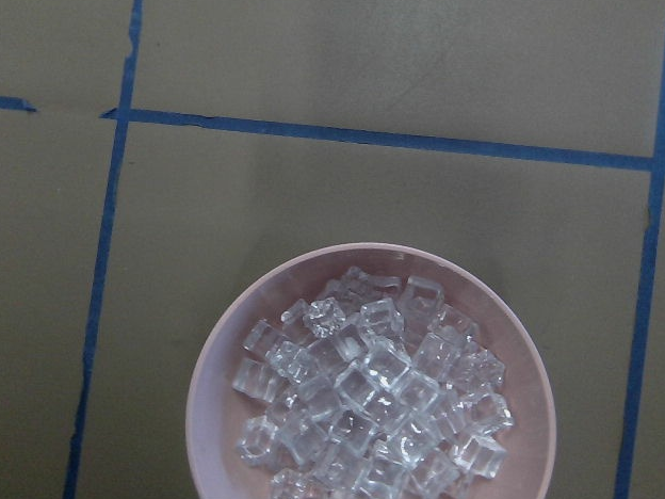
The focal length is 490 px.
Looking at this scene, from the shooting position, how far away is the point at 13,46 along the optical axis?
40.0cm

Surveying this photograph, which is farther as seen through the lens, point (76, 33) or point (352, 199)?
point (76, 33)

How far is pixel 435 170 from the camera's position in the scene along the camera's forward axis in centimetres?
36.6

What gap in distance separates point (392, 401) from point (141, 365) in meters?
0.20

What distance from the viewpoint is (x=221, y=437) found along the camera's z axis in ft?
1.01

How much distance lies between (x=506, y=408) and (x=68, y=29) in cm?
43.3

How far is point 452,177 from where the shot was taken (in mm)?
365

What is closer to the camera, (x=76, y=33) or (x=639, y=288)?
(x=639, y=288)

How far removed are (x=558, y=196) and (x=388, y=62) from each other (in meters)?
0.16

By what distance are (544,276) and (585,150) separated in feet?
0.32

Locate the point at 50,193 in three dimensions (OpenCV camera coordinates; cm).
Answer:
(-22.5, -4.5, 39.4)

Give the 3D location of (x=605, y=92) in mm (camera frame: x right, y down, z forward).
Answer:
(199, -114, 356)

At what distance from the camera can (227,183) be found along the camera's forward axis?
38.1cm

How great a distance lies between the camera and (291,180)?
37.6 centimetres

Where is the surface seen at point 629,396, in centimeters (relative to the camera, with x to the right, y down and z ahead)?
(21.1, 10.4, 34.8)

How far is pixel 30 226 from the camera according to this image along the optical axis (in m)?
0.40

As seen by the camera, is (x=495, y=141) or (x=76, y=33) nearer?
(x=495, y=141)

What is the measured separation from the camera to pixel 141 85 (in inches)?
15.31

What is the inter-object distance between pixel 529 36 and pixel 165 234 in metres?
0.31

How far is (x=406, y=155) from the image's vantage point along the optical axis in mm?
368

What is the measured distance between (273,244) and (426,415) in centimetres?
16.4
